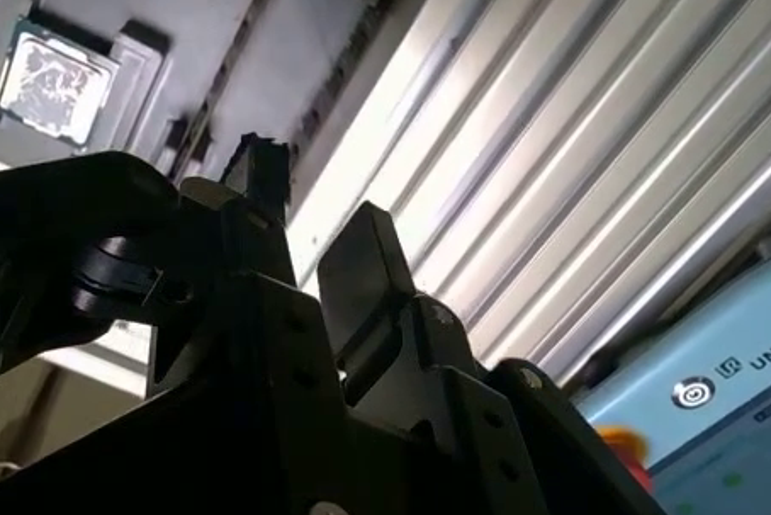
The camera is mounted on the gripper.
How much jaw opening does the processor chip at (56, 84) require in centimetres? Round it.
3 cm.
